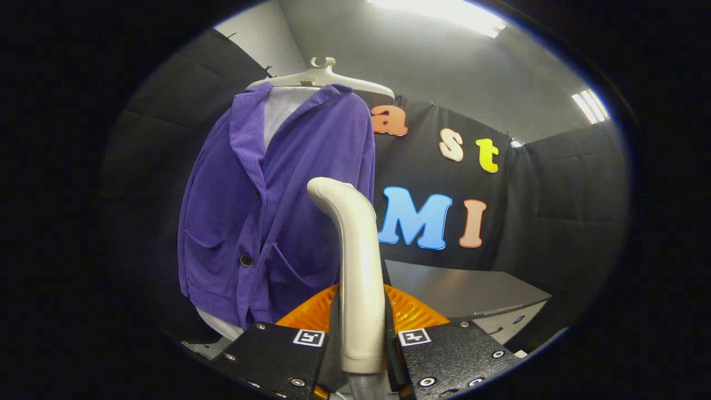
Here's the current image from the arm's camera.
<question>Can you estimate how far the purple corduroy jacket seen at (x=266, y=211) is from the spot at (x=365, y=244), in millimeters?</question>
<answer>177 mm</answer>
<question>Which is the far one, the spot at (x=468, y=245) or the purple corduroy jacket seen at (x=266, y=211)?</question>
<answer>The spot at (x=468, y=245)</answer>
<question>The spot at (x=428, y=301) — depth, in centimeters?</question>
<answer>28.7 cm</answer>
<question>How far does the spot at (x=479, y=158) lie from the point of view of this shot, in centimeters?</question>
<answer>92.1 cm</answer>
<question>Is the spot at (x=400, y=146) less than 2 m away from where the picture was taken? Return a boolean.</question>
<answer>True</answer>
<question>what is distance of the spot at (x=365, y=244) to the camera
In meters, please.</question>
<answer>0.132 m</answer>
